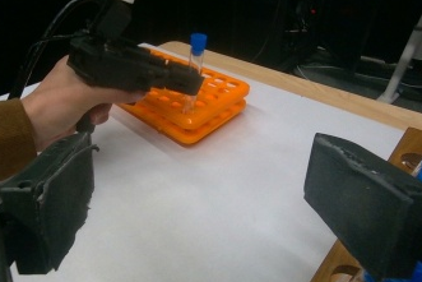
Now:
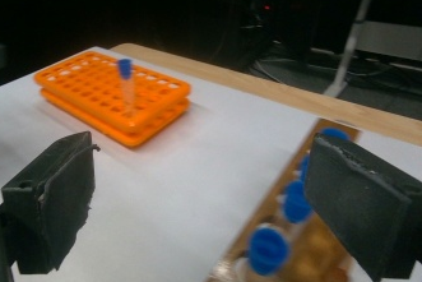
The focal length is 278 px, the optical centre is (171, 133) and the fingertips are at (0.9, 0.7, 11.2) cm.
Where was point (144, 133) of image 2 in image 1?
[201, 131]
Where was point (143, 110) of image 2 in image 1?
[202, 107]
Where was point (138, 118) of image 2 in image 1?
[196, 115]
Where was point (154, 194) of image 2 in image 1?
[213, 195]
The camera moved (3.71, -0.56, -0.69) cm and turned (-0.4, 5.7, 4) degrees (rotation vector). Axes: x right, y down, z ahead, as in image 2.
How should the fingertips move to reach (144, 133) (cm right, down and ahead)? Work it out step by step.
Same point in image 1: (201, 131)
Lens distortion: small
With the camera's turn undone = (201, 131) rotated by (0.4, -5.7, -4) degrees = (173, 128)
Shift in x = 173 - 144 = 29 px
Pixels from centre = 173 - 171 = 2 px
Depth = (focal length · move right - pixels from centre · move ahead) / shift = (278 · 3.71 - 2 · (-0.69)) / 29 = (1031.38 - (-1.38)) / 29 = 1032.76 / 29 = 35.6 cm
Right of the camera = (x - centre x) · depth / focal length = (144 - 171) · 35.6 / 278 = -3.5 cm
Down from the camera = (y - centre y) · depth / focal length = (133 - 133) · 35.6 / 278 = 0.0 cm
From the fingertips = (right, down, depth) - fingertips = (-3.5, 0.0, 35.6) - (0.9, 0.7, 11.2) = (-4.4, -0.7, 24.4) cm
Is that point where the fingertips would close? no
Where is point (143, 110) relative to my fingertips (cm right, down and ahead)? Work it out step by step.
Same point in image 1: (202, 107)
Lens distortion: small
With the camera's turn undone = (202, 107) rotated by (0.4, -5.7, -4) degrees = (172, 104)
Shift in x = 172 - 143 = 29 px
Pixels from centre = 172 - 171 = 1 px
Depth = (focal length · move right - pixels from centre · move ahead) / shift = (278 · 3.71 - 1 · (-0.69)) / 29 = (1031.38 - (-0.69)) / 29 = 1032.07 / 29 = 35.6 cm
Right of the camera = (x - centre x) · depth / focal length = (143 - 171) · 35.6 / 278 = -3.6 cm
Down from the camera = (y - centre y) · depth / focal length = (110 - 133) · 35.6 / 278 = -2.9 cm
From the fingertips = (right, down, depth) - fingertips = (-3.6, -2.9, 35.6) - (0.9, 0.7, 11.2) = (-4.5, -3.6, 24.4) cm
Is that point where the fingertips would close? no
